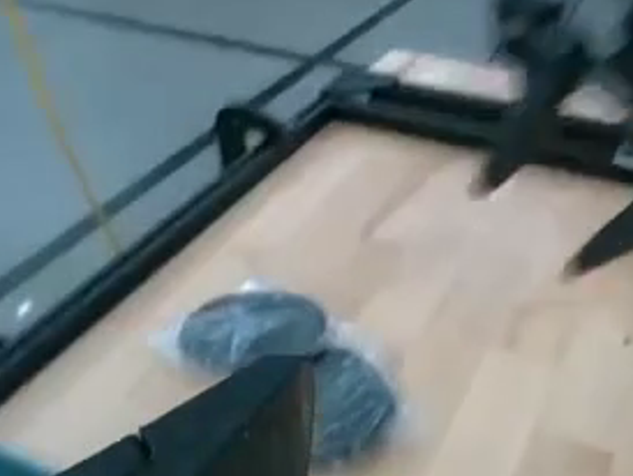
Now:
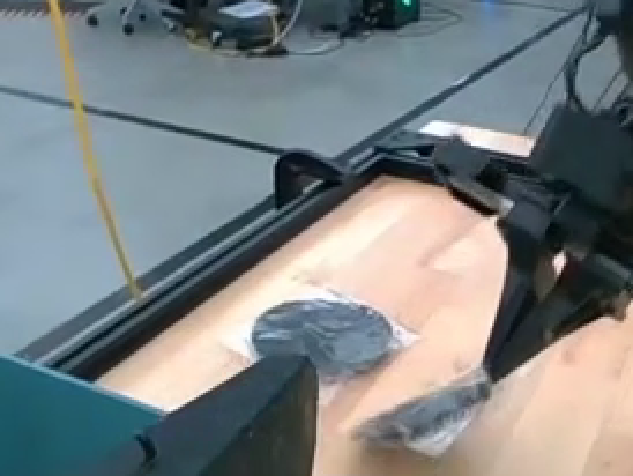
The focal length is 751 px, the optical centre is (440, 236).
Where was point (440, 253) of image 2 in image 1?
[386, 218]
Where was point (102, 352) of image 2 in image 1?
[24, 360]
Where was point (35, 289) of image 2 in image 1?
[17, 209]
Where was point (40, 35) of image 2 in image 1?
out of view
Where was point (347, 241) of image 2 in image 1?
[290, 207]
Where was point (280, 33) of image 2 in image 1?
out of view
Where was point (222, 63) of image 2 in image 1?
out of view
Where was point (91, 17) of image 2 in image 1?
out of view
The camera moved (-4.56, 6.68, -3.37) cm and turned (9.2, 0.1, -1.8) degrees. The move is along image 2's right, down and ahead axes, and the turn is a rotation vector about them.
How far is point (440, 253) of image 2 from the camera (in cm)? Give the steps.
Same point in image 1: (386, 218)
Lens distortion: small
Corrected for the turn = (386, 218) rotated by (-9.2, -0.1, 1.8) degrees = (383, 337)
Shift in y = 337 − 253 = 84 px
Pixels from centre = 337 − 236 = 101 px
Depth = (focal length × move down − pixels from centre × move ahead) ÷ shift = (751 × 6.68 − 101 × (-3.37)) ÷ 84 = (5016.68 − (-340.37)) ÷ 84 = 5357.05 ÷ 84 = 63.8 cm
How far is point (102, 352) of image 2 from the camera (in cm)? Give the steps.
Same point in image 1: (24, 360)
Lens distortion: small
Corrected for the turn = (24, 360) rotated by (-9.2, -0.1, 1.8) degrees = (0, 475)
Shift in y = 475 − 352 = 123 px
Pixels from centre = 475 − 236 = 239 px
Depth = (focal length × move down − pixels from centre × move ahead) ÷ shift = (751 × 6.68 − 239 × (-3.37)) ÷ 123 = (5016.68 − (-805.43)) ÷ 123 = 5822.11 ÷ 123 = 47.3 cm
